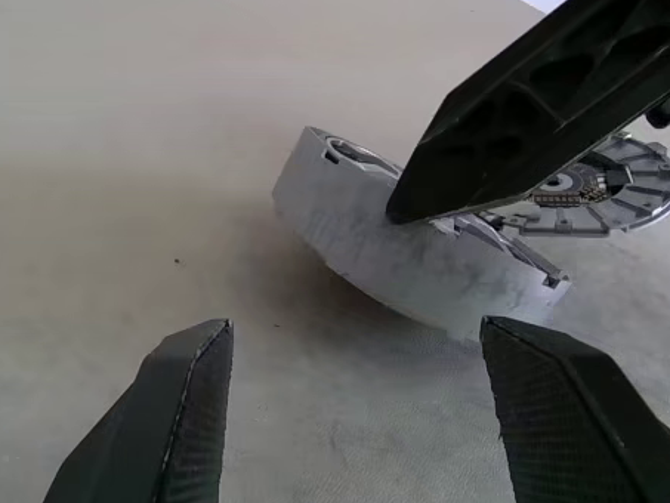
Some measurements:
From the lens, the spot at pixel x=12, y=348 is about 0.173 m away.
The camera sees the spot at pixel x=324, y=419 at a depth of 0.193 m.
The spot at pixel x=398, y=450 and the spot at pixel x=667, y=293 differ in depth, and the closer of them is the spot at pixel x=398, y=450.
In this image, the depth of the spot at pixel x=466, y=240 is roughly 0.160 m.
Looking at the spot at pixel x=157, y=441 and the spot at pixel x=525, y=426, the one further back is the spot at pixel x=525, y=426.
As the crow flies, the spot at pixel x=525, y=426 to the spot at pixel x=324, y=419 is 0.115 m.
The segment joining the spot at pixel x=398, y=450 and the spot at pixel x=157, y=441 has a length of 0.144 m.
